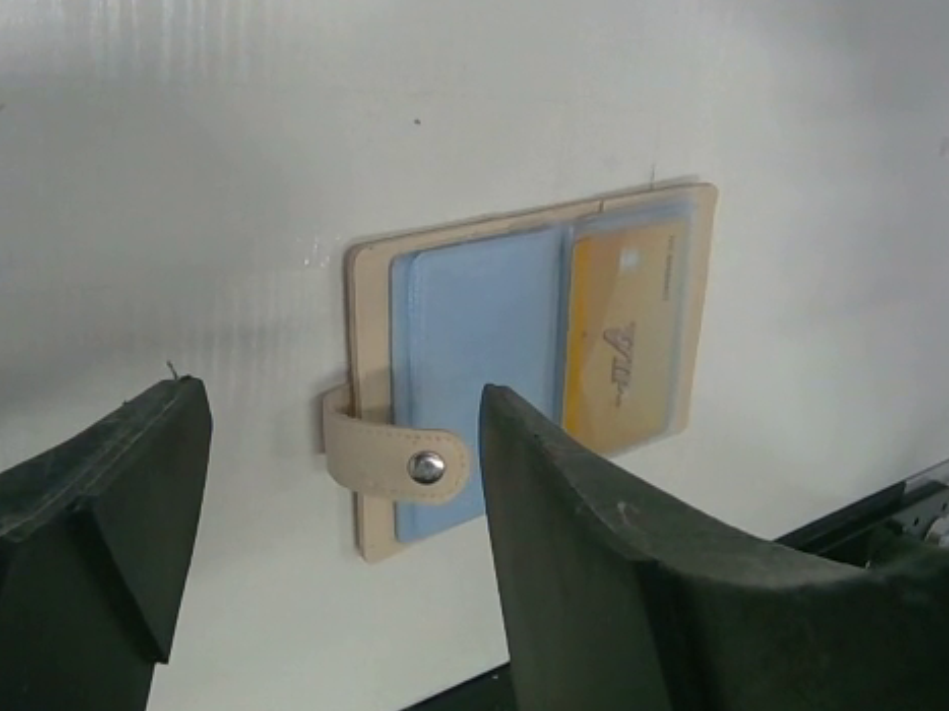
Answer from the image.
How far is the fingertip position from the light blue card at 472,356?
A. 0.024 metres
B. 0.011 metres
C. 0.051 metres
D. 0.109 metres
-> D.
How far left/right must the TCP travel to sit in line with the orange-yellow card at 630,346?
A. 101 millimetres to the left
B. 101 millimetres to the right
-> B.
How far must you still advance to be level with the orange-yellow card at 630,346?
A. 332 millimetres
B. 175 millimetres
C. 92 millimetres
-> C.
